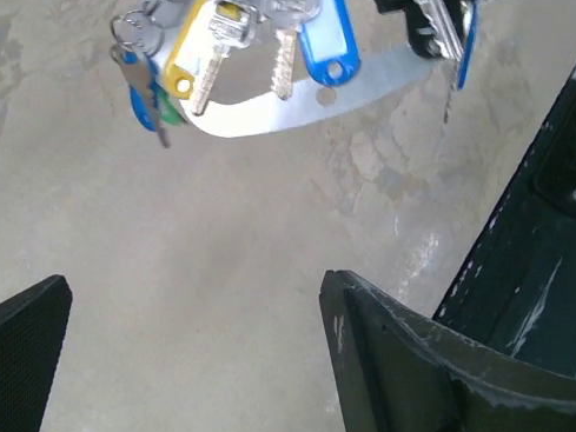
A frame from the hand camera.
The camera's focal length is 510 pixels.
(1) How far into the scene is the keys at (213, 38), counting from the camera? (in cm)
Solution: 20.0 centimeters
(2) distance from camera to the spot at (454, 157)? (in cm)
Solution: 46.1 centimeters
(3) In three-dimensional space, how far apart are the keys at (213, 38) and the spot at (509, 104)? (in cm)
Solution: 37.0 centimeters
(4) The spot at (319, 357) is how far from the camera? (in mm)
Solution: 395 millimeters
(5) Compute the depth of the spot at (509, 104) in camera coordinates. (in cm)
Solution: 48.8 centimeters
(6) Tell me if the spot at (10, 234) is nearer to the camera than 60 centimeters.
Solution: yes
